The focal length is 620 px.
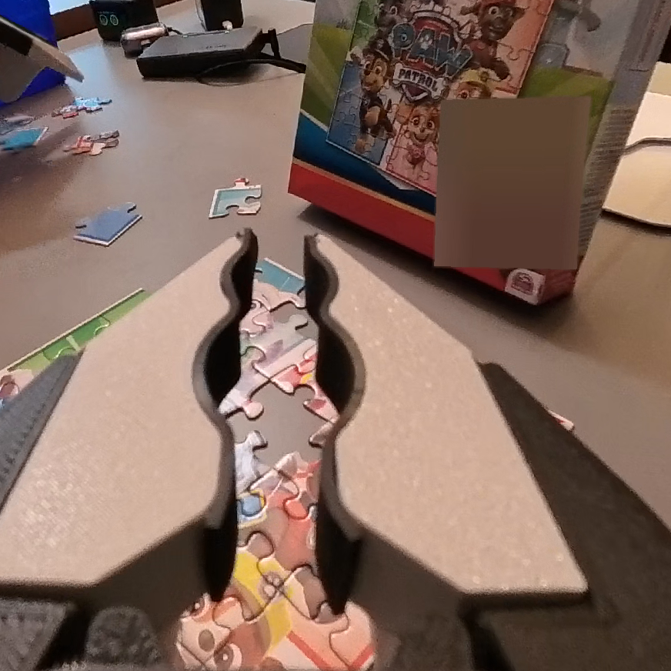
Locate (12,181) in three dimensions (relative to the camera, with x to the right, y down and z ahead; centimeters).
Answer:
(-27.0, -12.9, 48.1)

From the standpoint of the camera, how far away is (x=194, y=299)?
0.346ft

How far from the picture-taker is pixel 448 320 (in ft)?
1.054

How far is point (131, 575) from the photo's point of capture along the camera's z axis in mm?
65

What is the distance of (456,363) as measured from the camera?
9.7 centimetres

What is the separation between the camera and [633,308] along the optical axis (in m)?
0.319

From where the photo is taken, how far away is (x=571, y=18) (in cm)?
25.9

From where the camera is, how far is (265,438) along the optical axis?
10.77 inches

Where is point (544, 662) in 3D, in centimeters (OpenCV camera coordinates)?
(1.9, 3.0, 6.2)

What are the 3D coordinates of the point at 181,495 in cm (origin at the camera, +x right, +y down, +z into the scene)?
(-1.9, 1.8, 7.3)

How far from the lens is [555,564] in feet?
0.231

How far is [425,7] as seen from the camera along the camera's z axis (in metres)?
0.301
